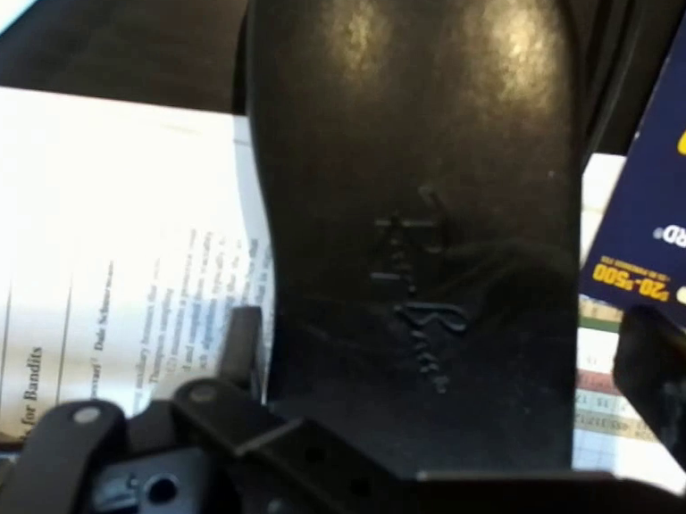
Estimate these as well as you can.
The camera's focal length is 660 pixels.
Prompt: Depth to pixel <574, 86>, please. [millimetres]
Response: Approx. 133 millimetres

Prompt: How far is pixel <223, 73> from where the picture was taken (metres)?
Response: Approx. 0.172 metres

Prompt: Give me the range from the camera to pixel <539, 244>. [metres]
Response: Approx. 0.134 metres

